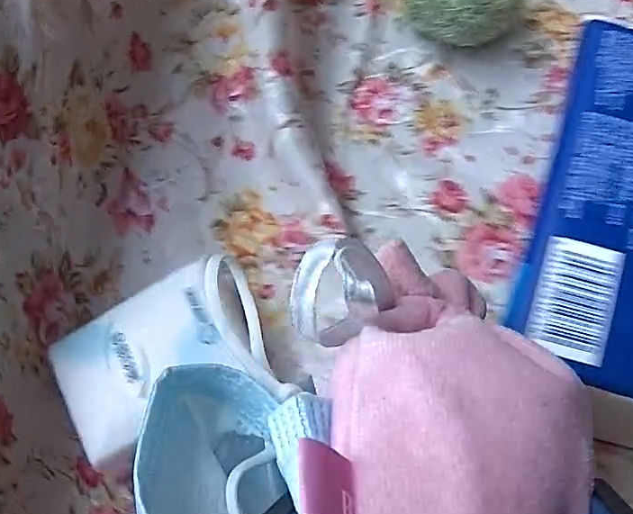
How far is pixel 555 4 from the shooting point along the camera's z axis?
0.31m

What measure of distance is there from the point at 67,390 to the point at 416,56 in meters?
0.21

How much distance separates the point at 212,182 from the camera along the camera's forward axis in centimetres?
27.5

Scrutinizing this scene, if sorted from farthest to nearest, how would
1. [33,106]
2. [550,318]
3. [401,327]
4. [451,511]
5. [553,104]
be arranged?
[553,104]
[33,106]
[550,318]
[401,327]
[451,511]

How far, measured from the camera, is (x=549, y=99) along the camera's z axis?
0.28 m

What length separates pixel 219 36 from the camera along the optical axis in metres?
0.28

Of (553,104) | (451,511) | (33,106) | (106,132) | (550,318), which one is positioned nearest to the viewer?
(451,511)

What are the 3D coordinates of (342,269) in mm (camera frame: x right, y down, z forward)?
(5, 3, 139)

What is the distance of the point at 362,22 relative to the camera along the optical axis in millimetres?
311

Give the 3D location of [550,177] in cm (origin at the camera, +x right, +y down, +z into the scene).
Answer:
(7.3, -2.6, 20.4)

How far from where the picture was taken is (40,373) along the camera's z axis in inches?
9.29

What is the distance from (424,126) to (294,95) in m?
0.06

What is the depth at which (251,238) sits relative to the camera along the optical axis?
0.27m

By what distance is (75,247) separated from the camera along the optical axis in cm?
24.9

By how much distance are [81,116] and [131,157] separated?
29mm

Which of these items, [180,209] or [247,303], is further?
[180,209]

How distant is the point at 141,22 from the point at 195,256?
10.2cm

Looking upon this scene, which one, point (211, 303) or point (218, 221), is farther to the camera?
point (218, 221)

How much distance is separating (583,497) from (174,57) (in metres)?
0.24

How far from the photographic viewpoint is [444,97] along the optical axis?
0.29 metres

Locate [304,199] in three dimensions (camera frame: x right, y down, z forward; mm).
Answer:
(-5, -22, 261)

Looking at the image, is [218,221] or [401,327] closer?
[401,327]

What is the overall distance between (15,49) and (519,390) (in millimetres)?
196
